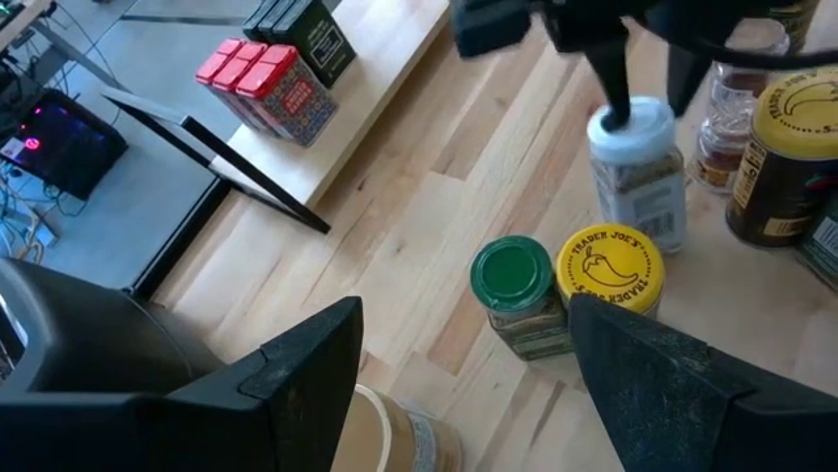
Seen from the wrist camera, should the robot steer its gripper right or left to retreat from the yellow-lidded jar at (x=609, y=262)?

Left.

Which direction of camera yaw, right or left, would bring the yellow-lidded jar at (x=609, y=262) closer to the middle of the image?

Right.

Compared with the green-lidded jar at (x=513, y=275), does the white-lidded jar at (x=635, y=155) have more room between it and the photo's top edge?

No.

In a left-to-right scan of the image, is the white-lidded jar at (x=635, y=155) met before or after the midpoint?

After.

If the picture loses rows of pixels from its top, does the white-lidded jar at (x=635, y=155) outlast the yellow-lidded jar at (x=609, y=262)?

No.

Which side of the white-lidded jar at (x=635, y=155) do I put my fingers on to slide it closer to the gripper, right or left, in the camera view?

Right.

